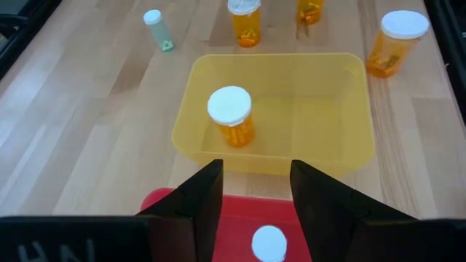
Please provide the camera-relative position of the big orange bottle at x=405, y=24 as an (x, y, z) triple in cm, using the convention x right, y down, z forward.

(18.6, -11.9, 25.4)

